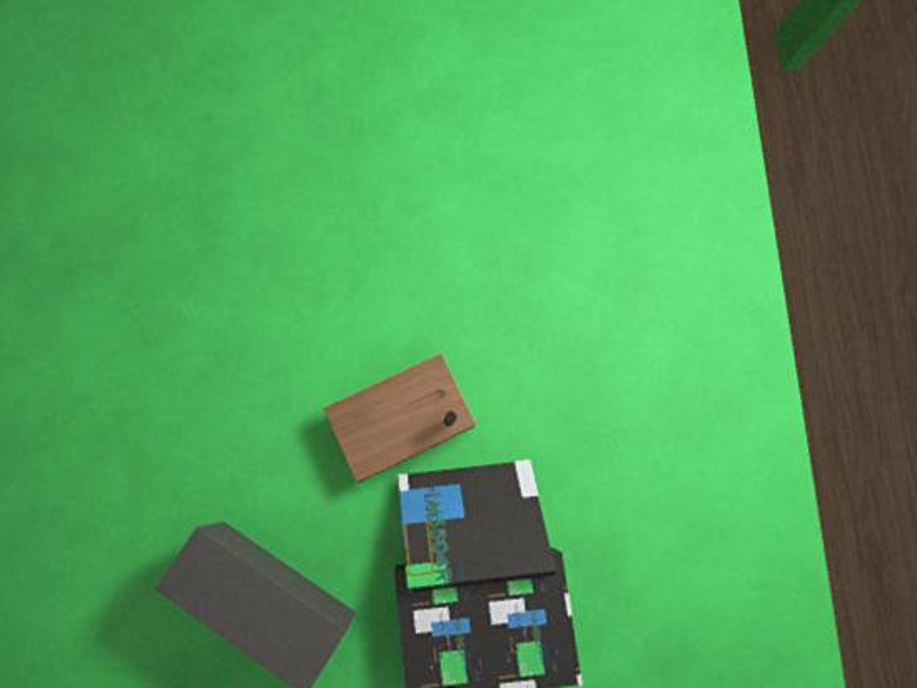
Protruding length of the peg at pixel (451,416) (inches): 1.2 inches
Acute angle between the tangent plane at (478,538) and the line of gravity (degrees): 62 degrees
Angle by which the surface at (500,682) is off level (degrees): 0 degrees
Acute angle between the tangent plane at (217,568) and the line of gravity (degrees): 90 degrees
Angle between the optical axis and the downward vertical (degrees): 13 degrees
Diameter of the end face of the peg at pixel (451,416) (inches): 0.3 inches
